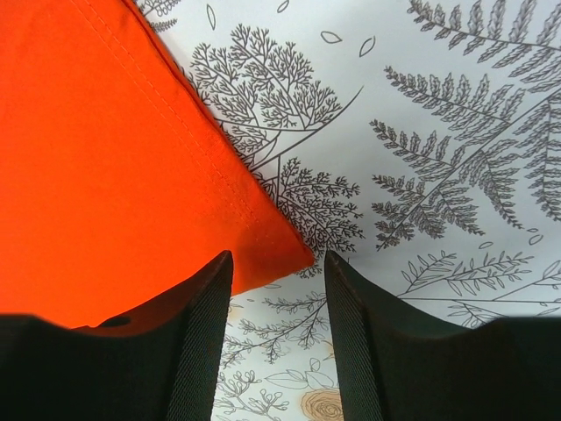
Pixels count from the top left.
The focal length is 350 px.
Guess how far the spot at pixel (536, 188) is from the lens.
That's 120 millimeters.
Quick one: depth of the spot at pixel (490, 154)?
Close to 118 millimeters.
Need to know the nearer one: the spot at pixel (64, 217) or the spot at pixel (446, 325).
The closer one is the spot at pixel (446, 325).
Tell which is farther away: the spot at pixel (67, 98) or the spot at pixel (133, 253).
That's the spot at pixel (133, 253).
what is distance between the spot at pixel (133, 253) and the spot at pixel (514, 166)
About 174 millimeters apart.
